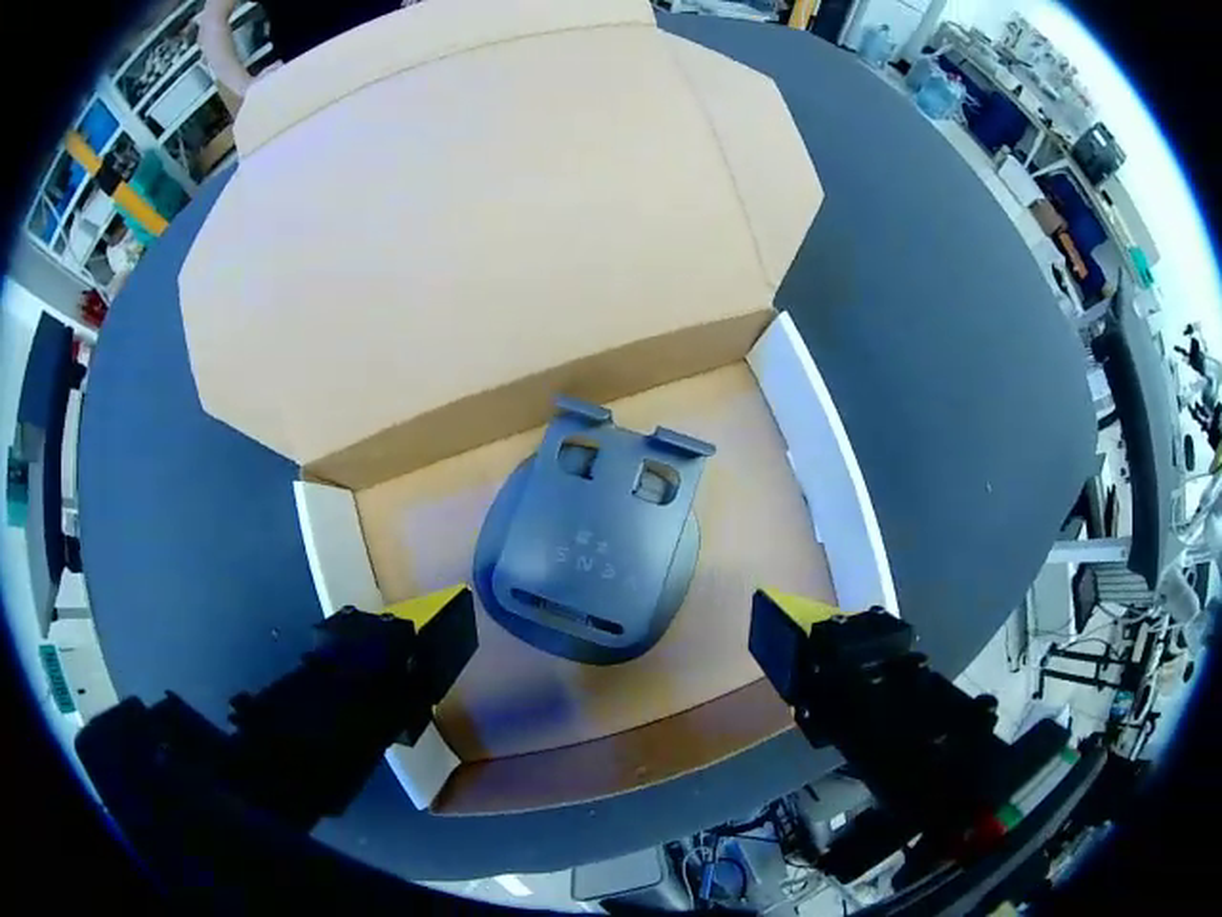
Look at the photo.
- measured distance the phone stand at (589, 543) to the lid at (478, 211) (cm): 11.3
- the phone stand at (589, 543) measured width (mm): 81
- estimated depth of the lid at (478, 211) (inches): 4.1
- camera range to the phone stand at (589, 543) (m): 0.130
